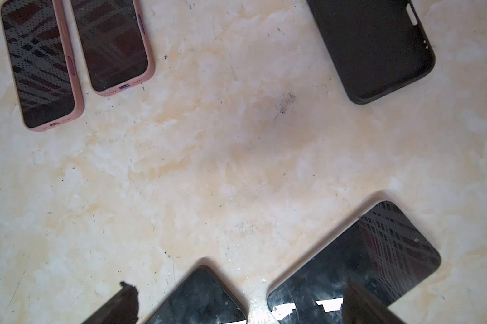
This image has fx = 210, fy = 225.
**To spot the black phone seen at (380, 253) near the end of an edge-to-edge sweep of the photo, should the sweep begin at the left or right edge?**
left

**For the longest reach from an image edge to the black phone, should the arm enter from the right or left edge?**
left

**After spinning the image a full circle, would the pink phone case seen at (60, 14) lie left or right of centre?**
left

